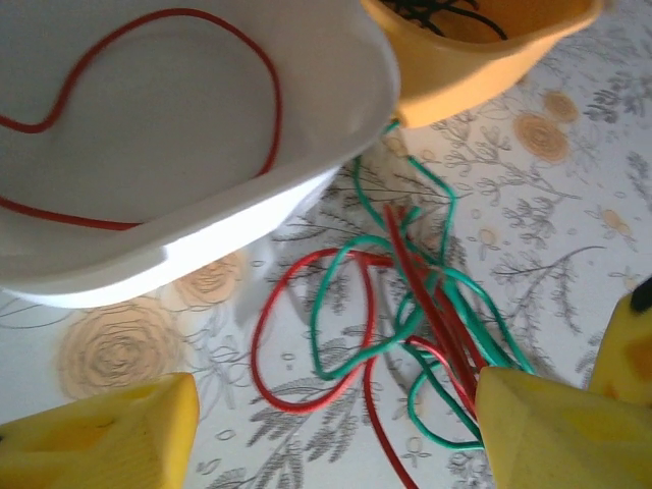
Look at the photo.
Ignoring the half of the frame that the part of the smooth rounded orange bin located at (453, 71) is in, which half remains to look at, right or left?
(A) right
(B) left
Answer: (B)
Would turning the camera to the right make the smooth rounded orange bin located at (453, 71) drift toward the edge of the frame?
(A) no
(B) yes
Answer: (A)
